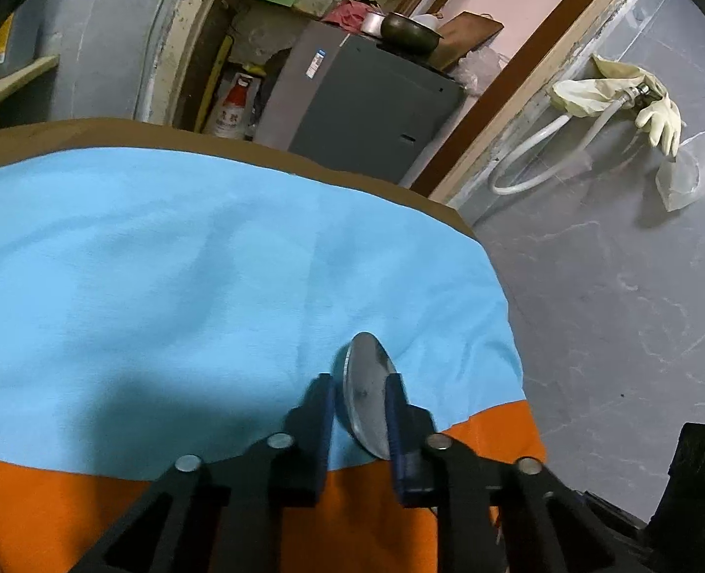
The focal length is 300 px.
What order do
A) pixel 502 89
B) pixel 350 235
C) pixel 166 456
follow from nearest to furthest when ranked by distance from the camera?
pixel 166 456 → pixel 350 235 → pixel 502 89

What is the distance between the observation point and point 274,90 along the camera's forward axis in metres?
1.062

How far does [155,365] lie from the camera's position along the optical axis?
3.42 inches

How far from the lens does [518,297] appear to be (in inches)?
27.17

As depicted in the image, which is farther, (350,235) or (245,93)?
(245,93)

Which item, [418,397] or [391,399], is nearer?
[391,399]

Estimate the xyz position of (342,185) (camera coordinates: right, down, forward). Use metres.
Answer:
(-0.006, -0.064, 0.184)

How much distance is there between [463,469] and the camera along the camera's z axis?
2.47 inches

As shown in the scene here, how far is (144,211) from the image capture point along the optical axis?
0.105 m

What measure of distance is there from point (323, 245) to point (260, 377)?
2.91 inches

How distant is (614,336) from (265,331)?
0.686m

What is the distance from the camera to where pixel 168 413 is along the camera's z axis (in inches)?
3.23

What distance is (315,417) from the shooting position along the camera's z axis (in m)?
0.089

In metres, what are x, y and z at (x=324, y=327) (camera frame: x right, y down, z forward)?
(-0.012, 0.018, 0.133)

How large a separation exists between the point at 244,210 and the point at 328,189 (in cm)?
5.5

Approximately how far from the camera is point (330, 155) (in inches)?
38.23

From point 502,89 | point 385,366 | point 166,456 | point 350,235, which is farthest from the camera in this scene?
point 502,89

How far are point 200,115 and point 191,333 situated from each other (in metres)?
1.499

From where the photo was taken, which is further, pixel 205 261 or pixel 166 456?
pixel 205 261

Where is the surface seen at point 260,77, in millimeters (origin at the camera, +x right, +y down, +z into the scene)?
(-458, -1049, 1198)

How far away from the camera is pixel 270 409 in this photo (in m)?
0.103

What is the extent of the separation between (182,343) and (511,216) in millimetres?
824

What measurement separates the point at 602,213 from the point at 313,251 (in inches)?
27.46
